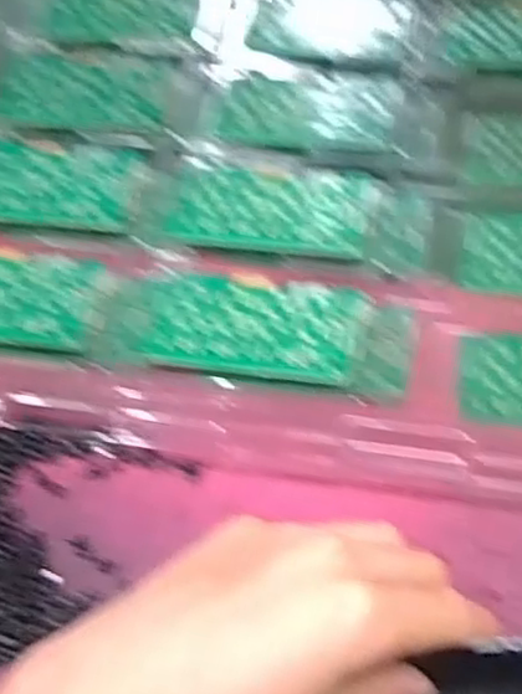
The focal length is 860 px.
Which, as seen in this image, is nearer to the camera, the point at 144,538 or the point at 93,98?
the point at 144,538

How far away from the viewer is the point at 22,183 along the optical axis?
44.4 cm

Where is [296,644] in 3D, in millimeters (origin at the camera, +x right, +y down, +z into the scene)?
(10, 85, 241)

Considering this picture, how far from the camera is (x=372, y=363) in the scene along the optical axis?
14.80 inches

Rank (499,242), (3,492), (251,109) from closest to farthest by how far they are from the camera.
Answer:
(3,492) → (499,242) → (251,109)

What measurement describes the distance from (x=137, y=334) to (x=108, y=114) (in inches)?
5.47

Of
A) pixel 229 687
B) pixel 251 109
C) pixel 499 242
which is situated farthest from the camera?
pixel 251 109

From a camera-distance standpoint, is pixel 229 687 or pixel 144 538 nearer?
pixel 229 687

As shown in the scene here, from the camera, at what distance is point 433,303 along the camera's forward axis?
39.7 centimetres

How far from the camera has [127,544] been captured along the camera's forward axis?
359 millimetres

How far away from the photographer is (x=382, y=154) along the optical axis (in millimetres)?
442

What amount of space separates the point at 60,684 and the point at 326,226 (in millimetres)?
246

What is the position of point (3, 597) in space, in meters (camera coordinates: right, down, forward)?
(-0.105, 0.102, 0.344)

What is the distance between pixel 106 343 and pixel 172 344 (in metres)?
0.030

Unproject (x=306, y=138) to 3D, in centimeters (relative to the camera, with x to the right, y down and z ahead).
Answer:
(2.3, -10.6, 44.9)

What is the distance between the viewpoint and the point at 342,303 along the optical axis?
385mm

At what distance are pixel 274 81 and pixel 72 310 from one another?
173mm

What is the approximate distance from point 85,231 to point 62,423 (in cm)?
10.0

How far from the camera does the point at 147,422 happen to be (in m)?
0.372

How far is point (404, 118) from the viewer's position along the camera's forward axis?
18.01 inches

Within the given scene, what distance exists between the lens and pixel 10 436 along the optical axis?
1.245ft

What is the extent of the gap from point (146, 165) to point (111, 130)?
3.1 centimetres

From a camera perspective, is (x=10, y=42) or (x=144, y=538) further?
(x=10, y=42)
